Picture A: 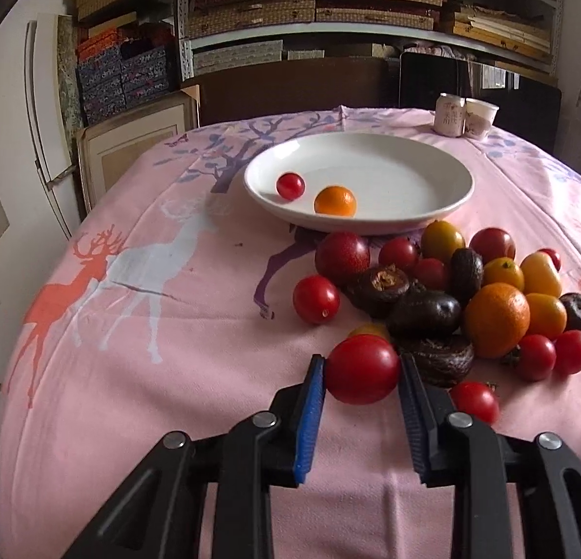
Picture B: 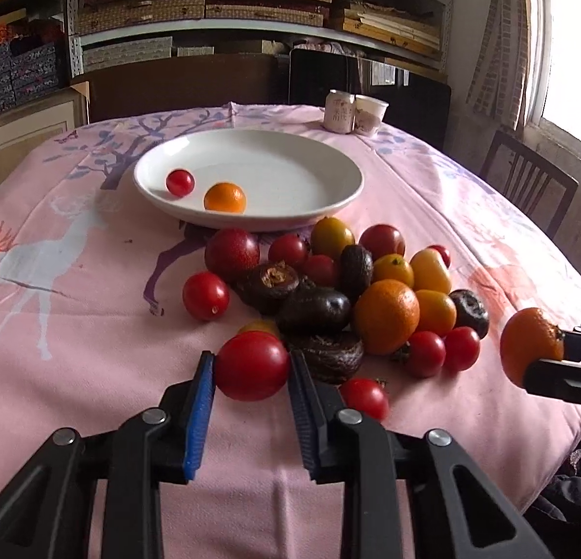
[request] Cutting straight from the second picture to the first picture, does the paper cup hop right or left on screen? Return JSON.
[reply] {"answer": "right"}
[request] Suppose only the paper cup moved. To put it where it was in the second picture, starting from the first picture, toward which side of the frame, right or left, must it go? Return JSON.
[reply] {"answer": "left"}
